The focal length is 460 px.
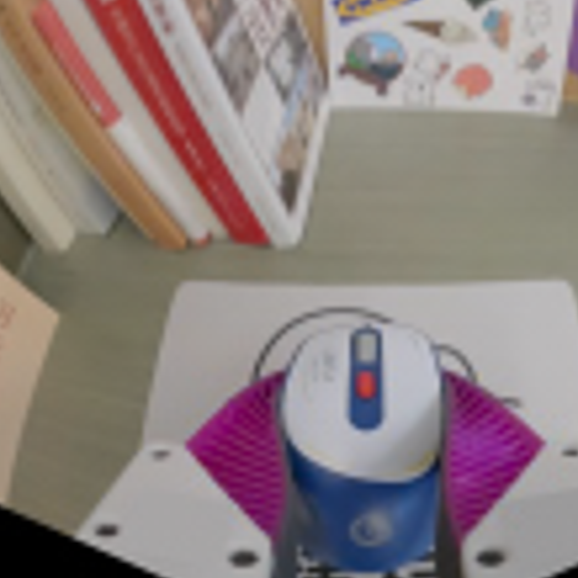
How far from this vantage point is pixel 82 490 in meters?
0.244

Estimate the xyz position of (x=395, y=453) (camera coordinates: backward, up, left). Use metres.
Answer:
(-0.117, -0.045, -0.026)

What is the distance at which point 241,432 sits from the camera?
0.394 ft

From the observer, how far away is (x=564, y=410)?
8.79 inches

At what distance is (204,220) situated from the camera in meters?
0.311

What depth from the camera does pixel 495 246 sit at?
0.944 feet

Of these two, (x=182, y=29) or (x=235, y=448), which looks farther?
(x=182, y=29)

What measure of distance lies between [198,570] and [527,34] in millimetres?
400

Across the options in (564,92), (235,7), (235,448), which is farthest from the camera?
(564,92)

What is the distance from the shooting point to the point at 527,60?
0.315 m

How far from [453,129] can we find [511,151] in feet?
0.175

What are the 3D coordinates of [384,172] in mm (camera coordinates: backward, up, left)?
(-339, 88, -72)

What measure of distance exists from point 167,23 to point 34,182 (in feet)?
0.587

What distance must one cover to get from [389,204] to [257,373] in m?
0.152

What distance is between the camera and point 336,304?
286 millimetres

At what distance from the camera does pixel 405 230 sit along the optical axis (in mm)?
307

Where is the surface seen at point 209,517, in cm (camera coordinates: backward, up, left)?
(-8.6, -4.7, 1.8)

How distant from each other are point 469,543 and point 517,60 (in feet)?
1.228

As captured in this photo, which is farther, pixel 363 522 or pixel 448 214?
pixel 448 214

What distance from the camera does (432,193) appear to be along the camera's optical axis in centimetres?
32.1

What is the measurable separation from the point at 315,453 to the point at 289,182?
0.696 ft

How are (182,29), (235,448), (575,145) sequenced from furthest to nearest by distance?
(575,145)
(182,29)
(235,448)

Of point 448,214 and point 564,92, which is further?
point 564,92
